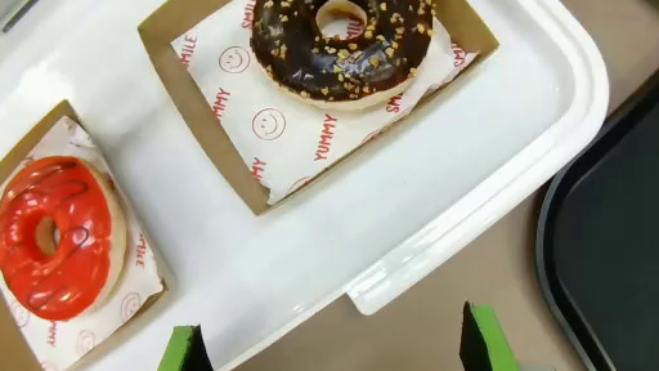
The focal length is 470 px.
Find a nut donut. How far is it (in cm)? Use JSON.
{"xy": [332, 71], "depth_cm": 21.0}
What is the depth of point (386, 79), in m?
0.210
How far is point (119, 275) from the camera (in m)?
0.239
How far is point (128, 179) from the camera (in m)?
0.266
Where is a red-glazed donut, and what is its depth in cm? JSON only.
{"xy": [66, 277], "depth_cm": 22.8}
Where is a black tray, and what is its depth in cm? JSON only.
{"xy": [621, 228], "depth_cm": 20.7}
